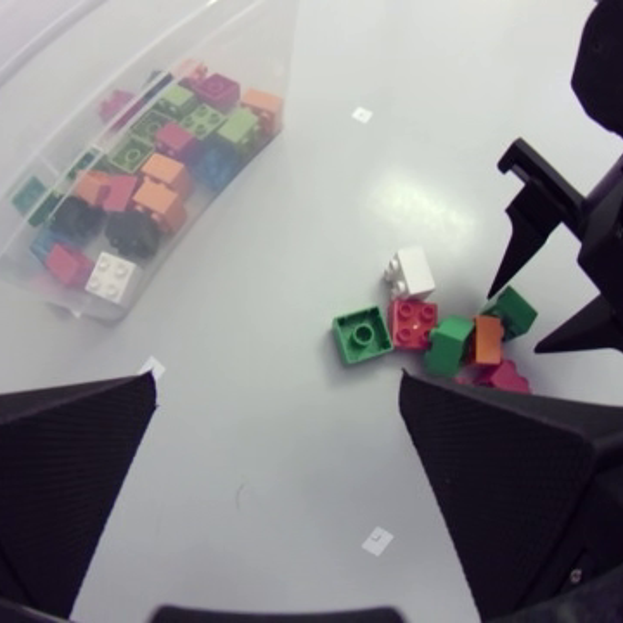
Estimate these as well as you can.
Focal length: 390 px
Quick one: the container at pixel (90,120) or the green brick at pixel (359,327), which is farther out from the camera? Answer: the green brick
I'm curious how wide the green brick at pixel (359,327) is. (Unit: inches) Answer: 1.3 in
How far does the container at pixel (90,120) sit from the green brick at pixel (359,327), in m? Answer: 0.194 m
